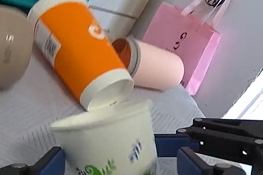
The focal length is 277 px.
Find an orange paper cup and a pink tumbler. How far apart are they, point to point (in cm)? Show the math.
Orange paper cup: at (78, 52), depth ≈ 28.3 cm
Pink tumbler: at (152, 71), depth ≈ 37.6 cm
Gap in the image plane ≈ 8.9 cm
Depth gap = 37.6 - 28.3 = 9.3 cm
Straight-line distance = √(gap in the image plane² + depth gap²) = √(8.9² + 9.3²) = 12.9 cm
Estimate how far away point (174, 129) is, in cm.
36.5
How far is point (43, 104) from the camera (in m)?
0.271
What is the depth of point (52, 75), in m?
0.316
